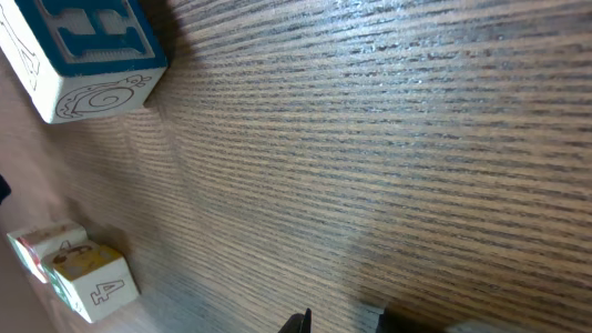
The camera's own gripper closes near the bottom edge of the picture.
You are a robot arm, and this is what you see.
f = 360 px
Measured only along the gripper's pointing direction, how far away from the fingertips is the blue-faced cube near (83,51)? No need to be exact. Answer: 3 cm
can u tell if the blue-faced cube near (83,51) is left or right of gripper Answer: left
Teleop check: in the wrist view, should I jog up or down to line up with the blue-faced cube near (83,51), and how far? No need to be exact. Answer: up: 7 cm
